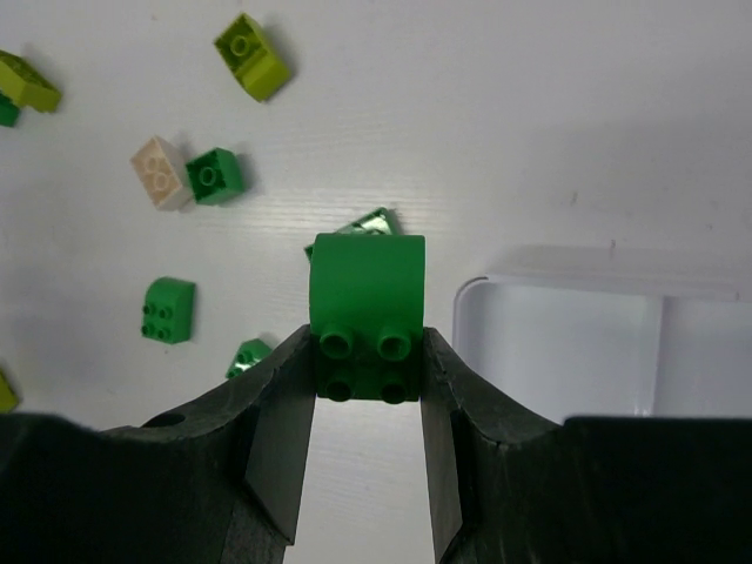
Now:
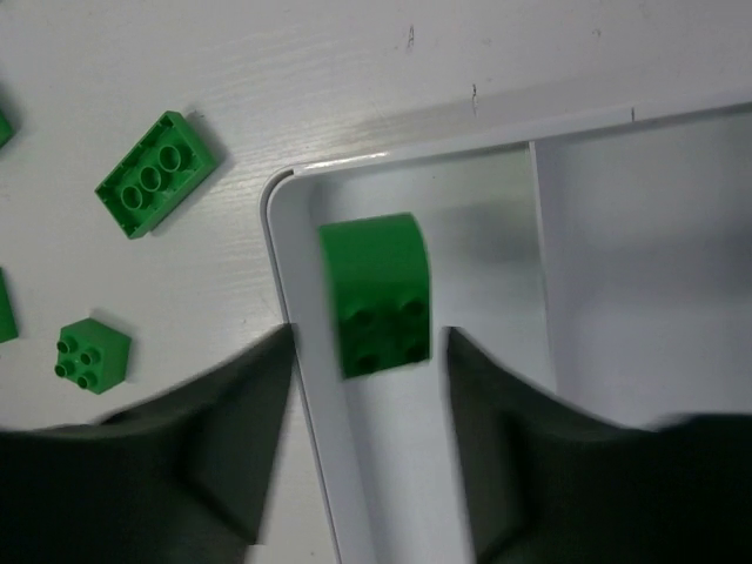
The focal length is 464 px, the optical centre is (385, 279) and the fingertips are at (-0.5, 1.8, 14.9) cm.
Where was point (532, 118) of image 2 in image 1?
[653, 271]
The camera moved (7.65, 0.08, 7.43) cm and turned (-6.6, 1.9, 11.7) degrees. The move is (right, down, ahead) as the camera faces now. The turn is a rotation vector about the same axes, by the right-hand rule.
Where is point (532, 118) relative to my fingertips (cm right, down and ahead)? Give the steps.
In image 1: (653, 271)
Lens distortion: small
Corrected for the turn = (653, 271) rotated by (6.6, -1.9, -11.7) degrees = (624, 165)
Parallax in x = 624 - 532 = 92 px
Pixels from centre = 624 - 385 = 239 px
Depth = (focal length × move right - pixels from centre × move ahead) / parallax = (464 × 7.65 - 239 × 7.43) / 92 = (3549.6 - 1775.77) / 92 = 1773.83 / 92 = 19.3 cm
Right of the camera = (x - centre x) × depth / focal length = (532 - 385) × 19.3 / 464 = 6.1 cm
Down from the camera = (y - centre y) × depth / focal length = (118 - 279) × 19.3 / 464 = -6.7 cm
From the fingertips = (right, down, depth) - fingertips = (6.1, -6.7, 19.3) - (-0.5, 1.8, 14.9) = (6.6, -8.5, 4.4) cm
Between the fingers? no
